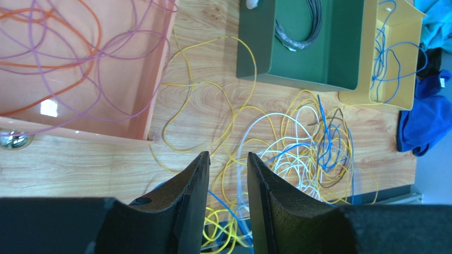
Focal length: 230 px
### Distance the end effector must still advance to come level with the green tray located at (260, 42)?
Approximately 16.9 cm.

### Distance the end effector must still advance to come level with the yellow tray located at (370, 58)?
Approximately 26.0 cm.

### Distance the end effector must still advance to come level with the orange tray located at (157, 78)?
Approximately 10.1 cm.

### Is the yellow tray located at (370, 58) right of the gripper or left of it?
Right.

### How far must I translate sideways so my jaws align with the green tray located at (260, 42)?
Right by 3.5 cm.

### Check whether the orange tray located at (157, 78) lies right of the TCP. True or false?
False.

